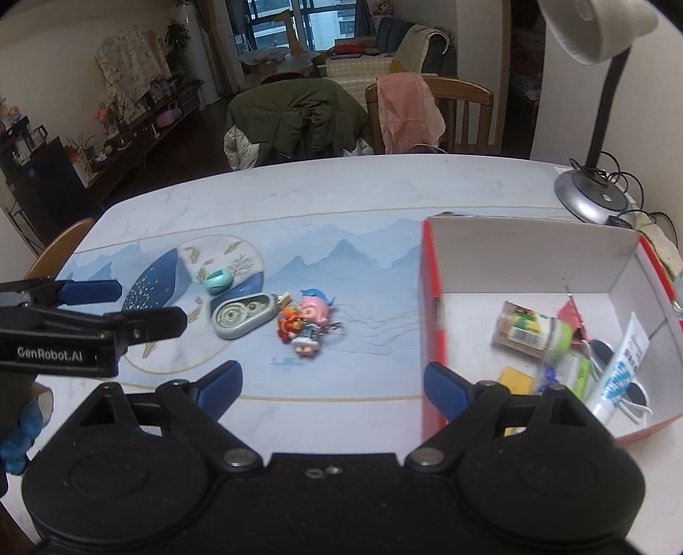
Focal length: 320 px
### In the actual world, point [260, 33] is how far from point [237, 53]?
0.45 m

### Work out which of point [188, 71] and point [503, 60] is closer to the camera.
Point [503, 60]

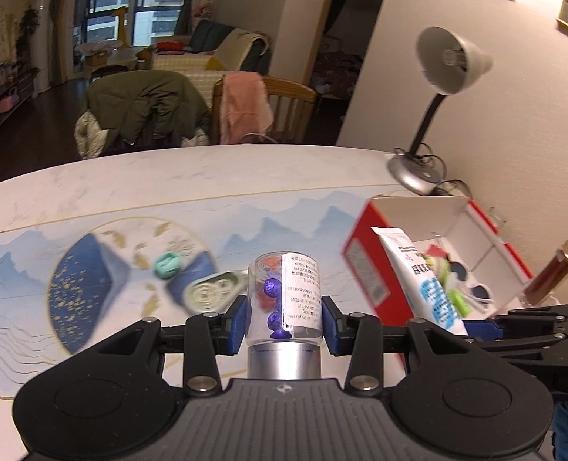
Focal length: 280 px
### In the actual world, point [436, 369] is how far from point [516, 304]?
0.60 m

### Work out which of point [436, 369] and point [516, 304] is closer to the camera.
Point [436, 369]

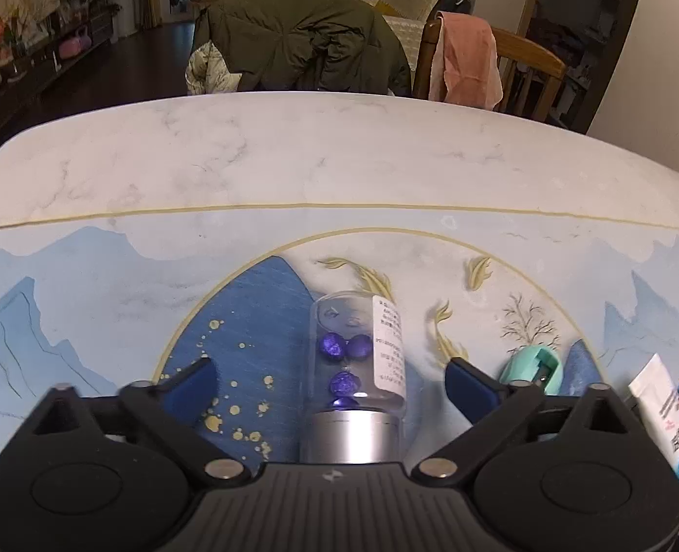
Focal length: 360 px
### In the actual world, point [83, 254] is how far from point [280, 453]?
0.17 m

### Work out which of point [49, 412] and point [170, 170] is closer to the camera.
Point [49, 412]

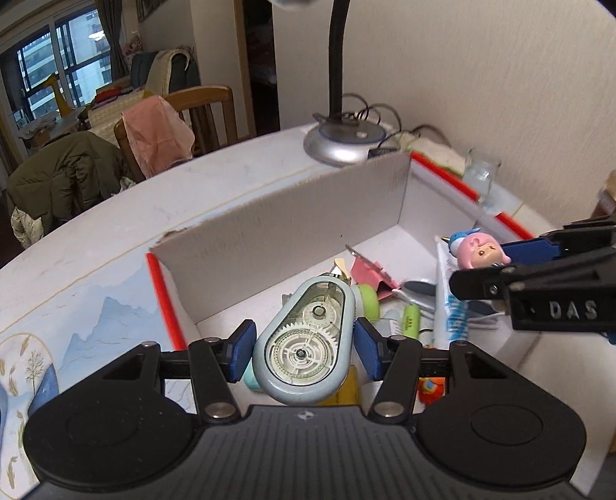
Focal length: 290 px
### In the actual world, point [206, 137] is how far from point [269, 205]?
1.66 m

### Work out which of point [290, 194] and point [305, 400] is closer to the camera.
Point [305, 400]

